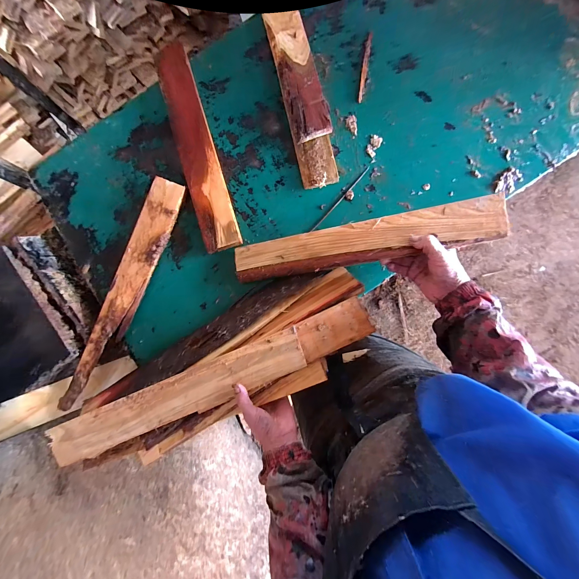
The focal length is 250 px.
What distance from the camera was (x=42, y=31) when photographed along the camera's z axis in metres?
0.868

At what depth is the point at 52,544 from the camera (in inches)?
16.78

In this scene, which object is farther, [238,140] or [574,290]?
[574,290]

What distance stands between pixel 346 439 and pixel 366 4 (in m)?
0.913

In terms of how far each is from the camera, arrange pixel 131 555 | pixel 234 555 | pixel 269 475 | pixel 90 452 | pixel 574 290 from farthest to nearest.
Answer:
pixel 574 290 > pixel 234 555 > pixel 131 555 > pixel 90 452 > pixel 269 475

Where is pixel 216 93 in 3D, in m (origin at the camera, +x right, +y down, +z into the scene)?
(-0.164, -0.439, 0.563)

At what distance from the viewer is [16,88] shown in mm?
1037

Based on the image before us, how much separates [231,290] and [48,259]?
0.431m

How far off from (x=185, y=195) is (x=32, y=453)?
0.584 meters

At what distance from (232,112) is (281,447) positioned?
67.7 centimetres

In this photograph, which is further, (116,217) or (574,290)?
(574,290)

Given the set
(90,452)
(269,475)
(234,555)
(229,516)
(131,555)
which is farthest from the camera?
(229,516)

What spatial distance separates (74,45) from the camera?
0.949 meters

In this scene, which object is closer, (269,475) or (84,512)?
(269,475)

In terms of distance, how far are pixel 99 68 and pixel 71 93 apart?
157 mm

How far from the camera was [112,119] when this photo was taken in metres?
0.582

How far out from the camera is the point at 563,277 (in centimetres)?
133.0

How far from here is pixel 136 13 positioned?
104.3cm

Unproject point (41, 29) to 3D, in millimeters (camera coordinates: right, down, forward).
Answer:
(-853, -895, 866)

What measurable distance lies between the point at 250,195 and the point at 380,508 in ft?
1.724

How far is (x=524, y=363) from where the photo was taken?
1.034 feet

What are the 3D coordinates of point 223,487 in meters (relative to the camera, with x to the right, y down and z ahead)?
(-0.222, 0.666, 0.845)

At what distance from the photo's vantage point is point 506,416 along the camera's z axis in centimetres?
21.6
